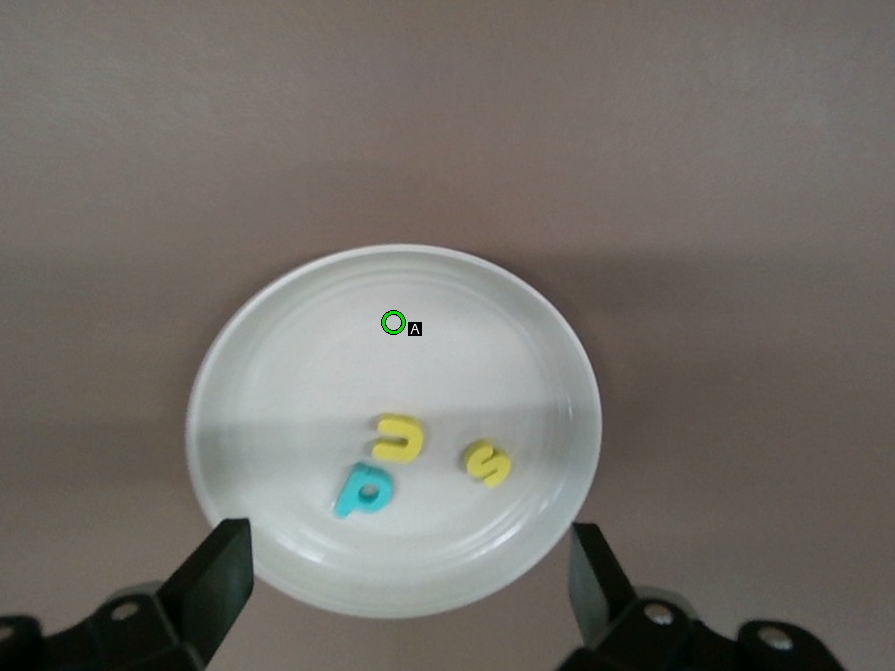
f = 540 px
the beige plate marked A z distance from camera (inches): 10
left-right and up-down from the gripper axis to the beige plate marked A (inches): 1 left; 2 up
